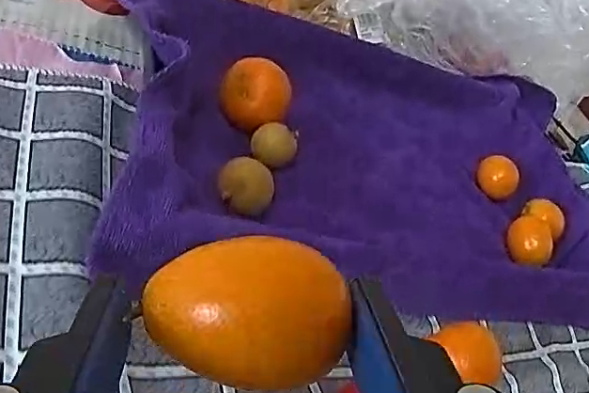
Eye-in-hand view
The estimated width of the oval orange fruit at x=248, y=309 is 0.04 metres.
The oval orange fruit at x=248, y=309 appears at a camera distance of 0.10 metres.
